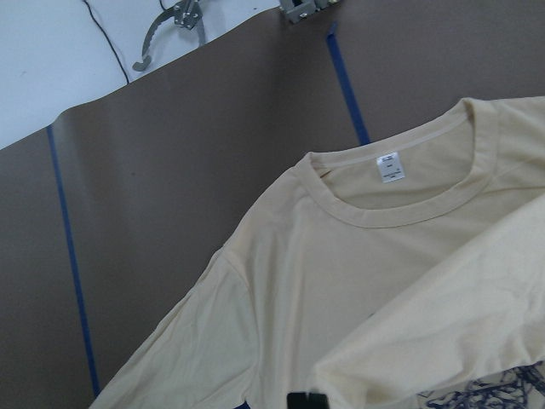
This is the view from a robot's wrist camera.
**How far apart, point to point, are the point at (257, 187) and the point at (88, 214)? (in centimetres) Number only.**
23.6

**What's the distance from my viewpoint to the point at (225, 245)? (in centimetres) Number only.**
43.0

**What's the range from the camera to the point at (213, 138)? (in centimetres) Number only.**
45.2

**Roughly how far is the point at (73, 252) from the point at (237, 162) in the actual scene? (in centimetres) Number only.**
25.6

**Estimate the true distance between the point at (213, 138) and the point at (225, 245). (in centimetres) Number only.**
12.4

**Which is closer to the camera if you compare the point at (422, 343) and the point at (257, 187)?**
point at (422, 343)

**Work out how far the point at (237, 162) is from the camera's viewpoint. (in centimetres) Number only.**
43.9

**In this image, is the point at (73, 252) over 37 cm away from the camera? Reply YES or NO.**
YES.

